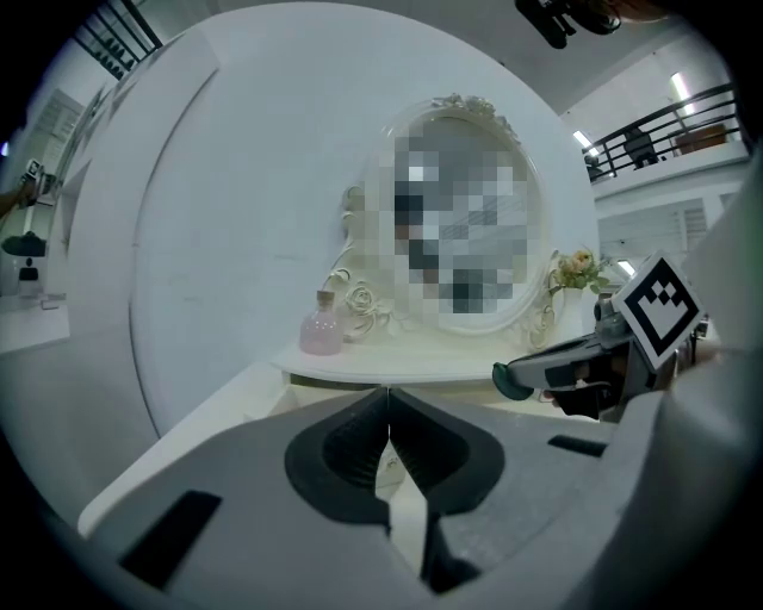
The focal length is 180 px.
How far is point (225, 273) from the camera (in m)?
0.350
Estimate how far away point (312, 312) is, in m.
0.296
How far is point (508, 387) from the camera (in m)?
0.165
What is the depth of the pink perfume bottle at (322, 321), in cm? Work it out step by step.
True size ≈ 6.2 cm
Edges: (303, 321), (340, 321)
Size in pixels = 340 − 303 = 37 px
Depth = focal length × true size / size in pixels = 180 × 6.2 / 37 = 30.2 cm
